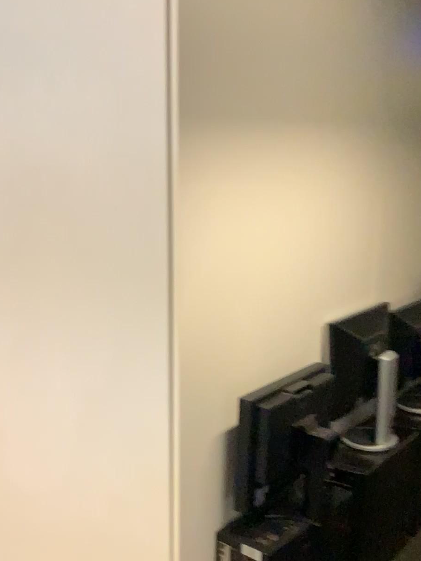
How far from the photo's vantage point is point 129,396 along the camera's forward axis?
2.00 m

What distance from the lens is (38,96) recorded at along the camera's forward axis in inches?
79.4

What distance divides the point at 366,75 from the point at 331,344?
2.93 feet

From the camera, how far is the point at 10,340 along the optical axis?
227cm

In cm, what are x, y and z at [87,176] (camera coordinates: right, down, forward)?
(-32, -27, 195)

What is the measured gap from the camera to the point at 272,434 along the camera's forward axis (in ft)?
6.67

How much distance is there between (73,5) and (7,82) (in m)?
0.33

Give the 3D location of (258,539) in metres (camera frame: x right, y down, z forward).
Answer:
(0.14, 0.73, 2.08)

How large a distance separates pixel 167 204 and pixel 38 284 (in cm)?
55

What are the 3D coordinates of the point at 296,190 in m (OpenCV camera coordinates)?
(0.26, -0.27, 2.25)

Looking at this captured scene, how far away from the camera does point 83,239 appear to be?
2003 mm

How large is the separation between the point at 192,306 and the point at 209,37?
0.66 m

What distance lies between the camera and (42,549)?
2376 mm

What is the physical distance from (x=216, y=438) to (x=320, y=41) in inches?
47.5

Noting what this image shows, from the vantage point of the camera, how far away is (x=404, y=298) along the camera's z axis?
3.03 m

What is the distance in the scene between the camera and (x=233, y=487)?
2065mm

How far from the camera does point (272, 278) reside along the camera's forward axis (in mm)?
2201
